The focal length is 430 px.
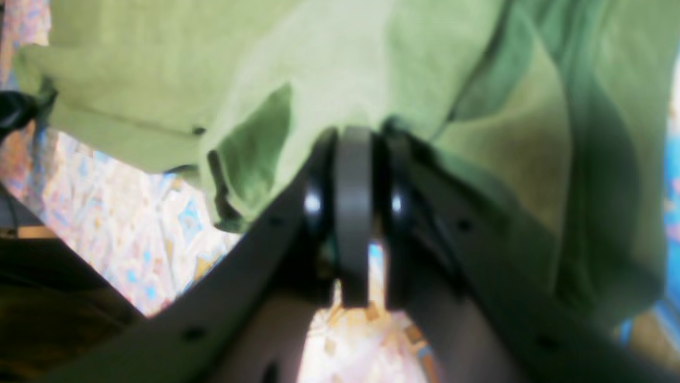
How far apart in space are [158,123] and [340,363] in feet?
0.772

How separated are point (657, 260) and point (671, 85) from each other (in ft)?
0.162

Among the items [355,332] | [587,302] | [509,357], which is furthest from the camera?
[355,332]

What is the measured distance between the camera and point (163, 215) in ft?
1.103

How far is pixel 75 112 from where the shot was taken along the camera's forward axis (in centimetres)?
46.0

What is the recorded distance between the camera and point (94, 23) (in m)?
0.440

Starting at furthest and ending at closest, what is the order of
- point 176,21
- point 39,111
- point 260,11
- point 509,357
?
1. point 39,111
2. point 176,21
3. point 260,11
4. point 509,357

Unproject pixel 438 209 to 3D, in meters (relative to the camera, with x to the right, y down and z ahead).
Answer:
(0.020, 0.004, 0.085)

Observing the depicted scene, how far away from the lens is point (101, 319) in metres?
1.070

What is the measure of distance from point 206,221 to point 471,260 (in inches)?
9.69

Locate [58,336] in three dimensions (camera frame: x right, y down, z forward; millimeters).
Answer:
(-630, 326, 995)

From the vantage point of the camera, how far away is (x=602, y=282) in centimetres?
11.8

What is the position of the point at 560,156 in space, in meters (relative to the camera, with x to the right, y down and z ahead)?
(0.063, -0.010, 0.118)

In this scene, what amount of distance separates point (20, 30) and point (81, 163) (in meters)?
0.376

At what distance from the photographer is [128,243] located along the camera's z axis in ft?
1.245

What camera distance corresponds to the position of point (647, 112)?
0.384 feet

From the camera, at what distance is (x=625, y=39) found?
121 mm

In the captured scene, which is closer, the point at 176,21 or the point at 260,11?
the point at 260,11

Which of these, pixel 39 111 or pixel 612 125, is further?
pixel 39 111

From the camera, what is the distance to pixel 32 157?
0.614 meters

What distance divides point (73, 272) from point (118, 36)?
0.906 meters

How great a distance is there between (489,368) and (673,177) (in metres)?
0.092

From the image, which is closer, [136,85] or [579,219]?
[579,219]
